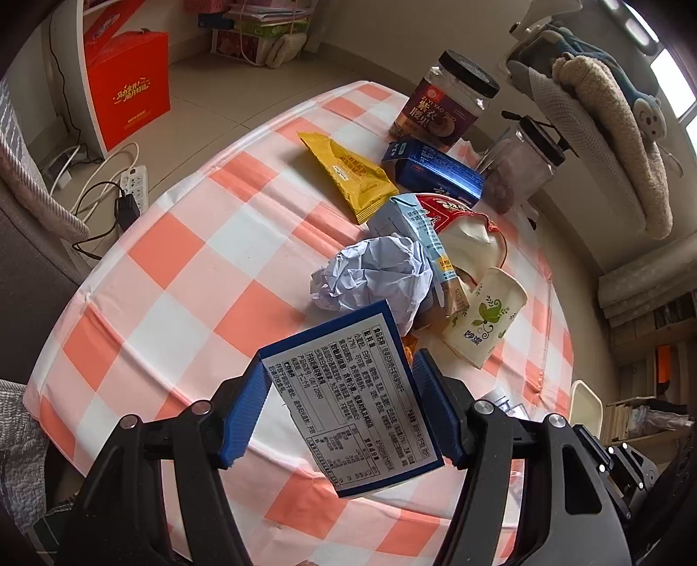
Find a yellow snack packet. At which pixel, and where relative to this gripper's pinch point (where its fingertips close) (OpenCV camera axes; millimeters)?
(349,174), offset (7, -165, 159)

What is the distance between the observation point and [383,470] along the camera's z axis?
0.103 m

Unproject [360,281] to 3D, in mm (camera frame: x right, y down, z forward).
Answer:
(14, -5, 211)

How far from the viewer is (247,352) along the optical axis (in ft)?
0.638

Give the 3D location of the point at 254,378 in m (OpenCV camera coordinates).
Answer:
(-0.034, 0.035, 0.096)

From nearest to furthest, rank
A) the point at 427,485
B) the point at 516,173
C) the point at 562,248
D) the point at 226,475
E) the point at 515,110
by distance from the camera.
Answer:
the point at 226,475 < the point at 427,485 < the point at 516,173 < the point at 515,110 < the point at 562,248

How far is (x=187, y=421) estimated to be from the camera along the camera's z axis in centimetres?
6.5

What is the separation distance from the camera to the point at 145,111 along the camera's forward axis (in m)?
0.488

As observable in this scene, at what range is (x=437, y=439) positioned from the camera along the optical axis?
0.266 ft

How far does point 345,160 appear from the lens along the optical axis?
295mm

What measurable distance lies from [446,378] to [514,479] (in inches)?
12.02

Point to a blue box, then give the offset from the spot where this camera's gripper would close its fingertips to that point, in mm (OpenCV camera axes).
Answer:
[436,172], offset (113, -175, 160)

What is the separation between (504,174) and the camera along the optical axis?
33.6 centimetres

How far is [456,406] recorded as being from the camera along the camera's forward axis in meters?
0.075

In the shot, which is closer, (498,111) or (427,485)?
(427,485)

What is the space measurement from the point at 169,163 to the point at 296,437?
67.2cm

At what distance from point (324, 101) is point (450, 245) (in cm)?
31.0

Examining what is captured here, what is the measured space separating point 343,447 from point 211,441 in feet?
0.204
